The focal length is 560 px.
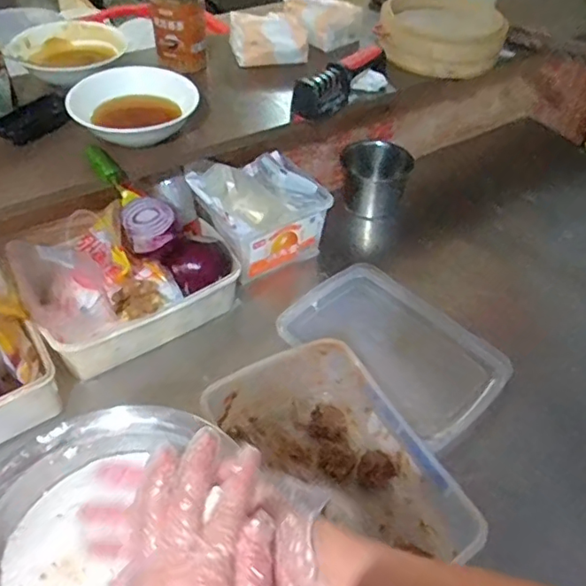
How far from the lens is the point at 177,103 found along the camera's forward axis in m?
0.806

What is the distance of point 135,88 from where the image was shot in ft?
2.608

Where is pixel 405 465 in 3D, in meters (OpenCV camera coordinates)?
(0.139, 0.212, 0.688)

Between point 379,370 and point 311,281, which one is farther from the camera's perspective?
point 311,281

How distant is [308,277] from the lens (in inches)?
41.40

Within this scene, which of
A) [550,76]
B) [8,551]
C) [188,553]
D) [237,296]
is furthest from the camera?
[550,76]

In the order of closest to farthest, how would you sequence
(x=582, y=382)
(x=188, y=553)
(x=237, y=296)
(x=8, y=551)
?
(x=188, y=553), (x=8, y=551), (x=237, y=296), (x=582, y=382)

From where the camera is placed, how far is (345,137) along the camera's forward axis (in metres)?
1.121

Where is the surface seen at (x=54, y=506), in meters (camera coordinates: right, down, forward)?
(-0.255, 0.228, 0.593)

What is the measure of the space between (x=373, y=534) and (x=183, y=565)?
1.305 ft

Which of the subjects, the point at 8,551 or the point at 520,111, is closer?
the point at 8,551

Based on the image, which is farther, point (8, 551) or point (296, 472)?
point (296, 472)

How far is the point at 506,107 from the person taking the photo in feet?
4.416

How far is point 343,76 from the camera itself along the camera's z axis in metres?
0.869

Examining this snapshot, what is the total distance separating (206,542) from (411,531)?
39.4 cm

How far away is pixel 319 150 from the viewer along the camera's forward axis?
1094 mm

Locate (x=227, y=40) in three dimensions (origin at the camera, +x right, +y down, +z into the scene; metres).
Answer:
(-0.112, -0.436, 0.965)

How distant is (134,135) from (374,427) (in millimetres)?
520

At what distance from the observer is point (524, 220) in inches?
49.37

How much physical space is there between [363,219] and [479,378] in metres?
0.415

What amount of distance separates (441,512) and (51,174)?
2.314 ft

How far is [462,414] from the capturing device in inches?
31.33

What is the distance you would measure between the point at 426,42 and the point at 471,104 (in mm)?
335
